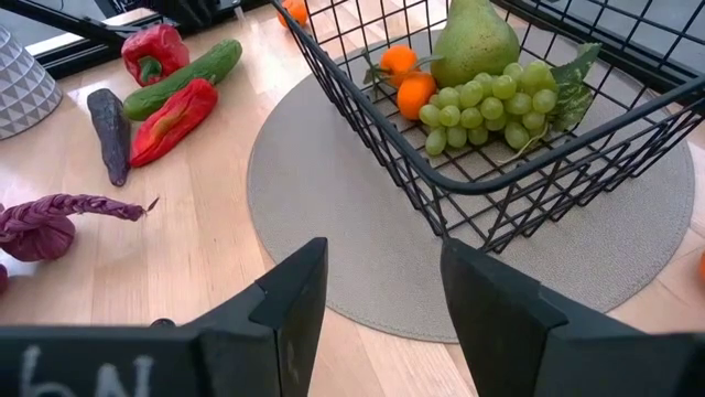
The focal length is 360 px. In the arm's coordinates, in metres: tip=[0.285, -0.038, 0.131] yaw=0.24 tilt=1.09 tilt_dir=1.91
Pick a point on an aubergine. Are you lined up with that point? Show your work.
Aubergine: pixel (111, 122)
Where the gripper would land, going straight down: (417, 374)
Error right in the picture ≈ -0.303 m
Error up in the picture ≈ 0.261 m
Picture right, in the arm's axes = (cos(yaw), sin(yaw)) = (cos(0.24), sin(0.24)) = (0.971, 0.238)
Picture up, in the arm's axes = (-sin(yaw), cos(yaw)) = (-0.238, 0.971)
Move = error right × picture right + error up × picture up = -0.303 × (0.971, 0.238) + 0.261 × (-0.238, 0.971) = (-0.356, 0.181) m
Goal = tip + move = (0.285, -0.038) + (-0.356, 0.181) = (-0.071, 0.143) m
Length of the move = √((-0.356)² + 0.181²) = 0.399 m
Lined up (within 0.02 m)? 0.399 ≥ 0.02, so no
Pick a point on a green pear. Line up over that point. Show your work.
Green pear: pixel (476, 47)
Where the gripper would land, going straight down: (417, 374)
Error right in the picture ≈ 0.075 m
Error up in the picture ≈ 0.212 m
Picture right, in the arm's axes = (cos(yaw), sin(yaw)) = (cos(0.24), sin(0.24)) = (0.971, 0.238)
Picture up, in the arm's axes = (-sin(yaw), cos(yaw)) = (-0.238, 0.971)
Move = error right × picture right + error up × picture up = 0.075 × (0.971, 0.238) + 0.212 × (-0.238, 0.971) = (0.022, 0.224) m
Goal = tip + move = (0.285, -0.038) + (0.022, 0.224) = (0.307, 0.186) m
Length of the move = √(0.022² + 0.224²) = 0.225 m
Already lined up (within 0.02 m)? 0.225 ≥ 0.02, so no
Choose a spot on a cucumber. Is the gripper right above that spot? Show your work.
Cucumber: pixel (214, 65)
Where the gripper would land, going straight down: (417, 374)
Error right in the picture ≈ -0.204 m
Error up in the picture ≈ 0.348 m
Picture right, in the arm's axes = (cos(yaw), sin(yaw)) = (cos(0.24), sin(0.24)) = (0.971, 0.238)
Picture up, in the arm's axes = (-sin(yaw), cos(yaw)) = (-0.238, 0.971)
Move = error right × picture right + error up × picture up = -0.204 × (0.971, 0.238) + 0.348 × (-0.238, 0.971) = (-0.281, 0.289) m
Goal = tip + move = (0.285, -0.038) + (-0.281, 0.289) = (0.004, 0.251) m
Length of the move = √((-0.281)² + 0.289²) = 0.403 m
Lined up (within 0.02 m)? 0.403 ≥ 0.02, so no
